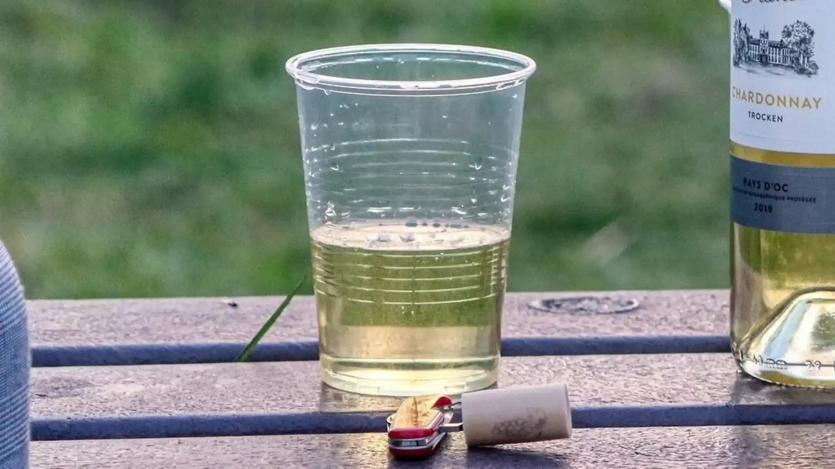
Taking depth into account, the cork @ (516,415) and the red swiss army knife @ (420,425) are 36 millimetres apart.
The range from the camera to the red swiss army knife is 741 millimetres.
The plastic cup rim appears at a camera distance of 768 millimetres.
